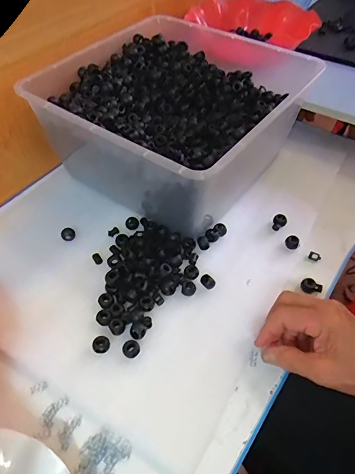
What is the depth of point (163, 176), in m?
0.467
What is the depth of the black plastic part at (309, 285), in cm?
43.7
